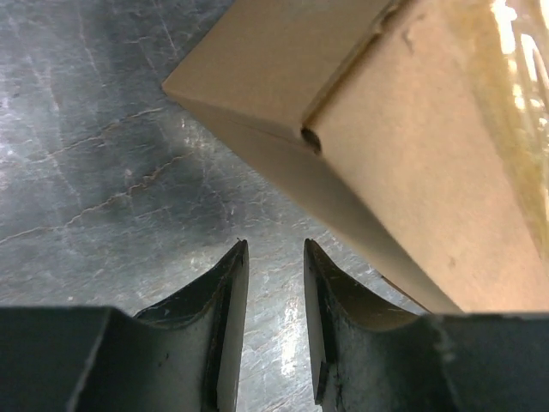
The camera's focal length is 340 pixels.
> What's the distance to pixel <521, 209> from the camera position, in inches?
3.2 in
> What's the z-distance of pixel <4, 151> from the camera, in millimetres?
104 mm
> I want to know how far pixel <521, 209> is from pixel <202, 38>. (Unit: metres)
0.113 m
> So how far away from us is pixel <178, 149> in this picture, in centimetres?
13.0 cm
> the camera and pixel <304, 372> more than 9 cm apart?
yes
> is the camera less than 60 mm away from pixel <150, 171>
no
